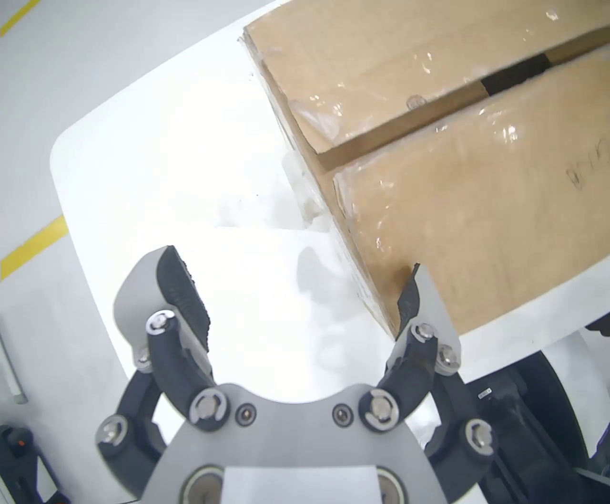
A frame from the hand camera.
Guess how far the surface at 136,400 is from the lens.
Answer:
7.5 centimeters
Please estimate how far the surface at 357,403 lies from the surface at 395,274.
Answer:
8.1 centimeters
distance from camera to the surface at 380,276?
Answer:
12.8 centimeters
